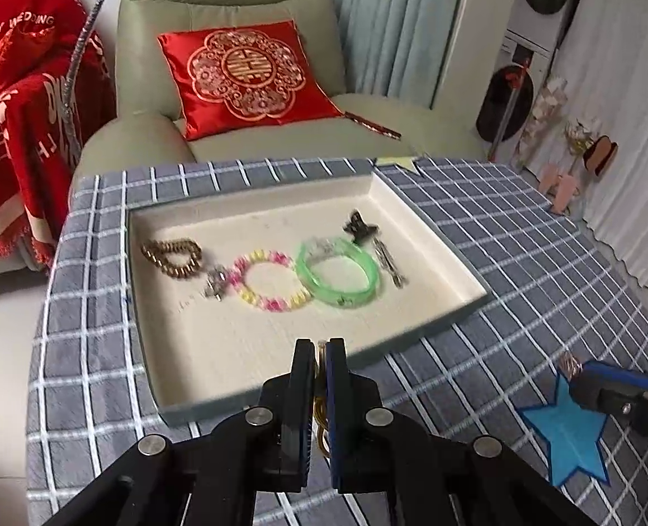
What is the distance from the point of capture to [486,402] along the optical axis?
0.810 feet

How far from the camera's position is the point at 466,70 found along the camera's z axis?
102.1cm

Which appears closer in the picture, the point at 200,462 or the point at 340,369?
the point at 200,462

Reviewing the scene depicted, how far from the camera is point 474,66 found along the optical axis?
1.020 metres

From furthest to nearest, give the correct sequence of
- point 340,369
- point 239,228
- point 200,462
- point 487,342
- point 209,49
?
1. point 209,49
2. point 239,228
3. point 487,342
4. point 340,369
5. point 200,462

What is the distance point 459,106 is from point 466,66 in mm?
162

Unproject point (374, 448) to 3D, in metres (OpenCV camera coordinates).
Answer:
(0.012, 0.044, 0.073)

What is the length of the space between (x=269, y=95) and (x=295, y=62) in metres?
0.163

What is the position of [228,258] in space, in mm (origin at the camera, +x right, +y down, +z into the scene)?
(-89, -4, 313)

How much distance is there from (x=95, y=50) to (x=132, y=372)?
1324 mm

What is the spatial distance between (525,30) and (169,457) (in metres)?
2.043

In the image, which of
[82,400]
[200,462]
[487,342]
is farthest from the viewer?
[487,342]

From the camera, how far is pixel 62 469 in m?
0.151

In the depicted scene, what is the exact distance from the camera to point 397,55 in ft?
3.294

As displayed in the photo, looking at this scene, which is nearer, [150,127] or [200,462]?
[200,462]

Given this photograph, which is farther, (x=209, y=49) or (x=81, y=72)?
(x=81, y=72)

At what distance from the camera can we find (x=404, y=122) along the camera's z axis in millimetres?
876

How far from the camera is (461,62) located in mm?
991

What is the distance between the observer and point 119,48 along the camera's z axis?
75.3 cm

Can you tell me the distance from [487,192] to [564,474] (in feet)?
1.454

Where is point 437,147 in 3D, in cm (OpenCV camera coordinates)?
(28.3, -28.8, 79.3)

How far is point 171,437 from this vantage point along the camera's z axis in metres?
0.193

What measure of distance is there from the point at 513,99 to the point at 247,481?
168.4 cm
